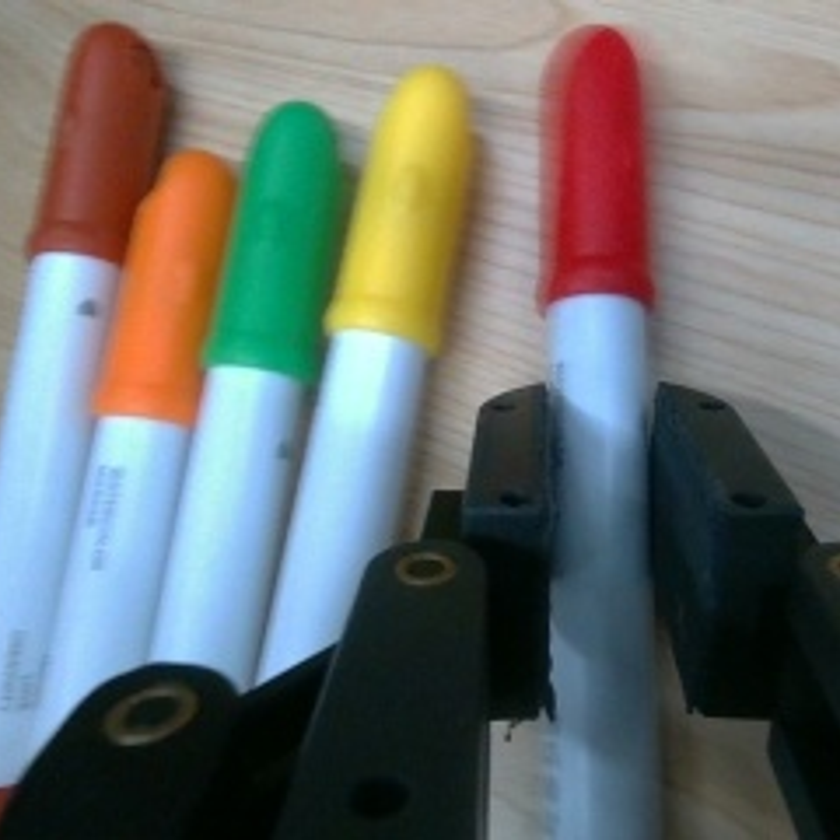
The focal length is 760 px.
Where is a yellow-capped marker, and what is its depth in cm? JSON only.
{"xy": [397, 211], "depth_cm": 11.4}
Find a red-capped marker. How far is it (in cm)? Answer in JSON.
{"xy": [596, 173], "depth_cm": 11.3}
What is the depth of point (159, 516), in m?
0.113
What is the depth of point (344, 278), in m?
0.114
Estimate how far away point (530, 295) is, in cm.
12.4
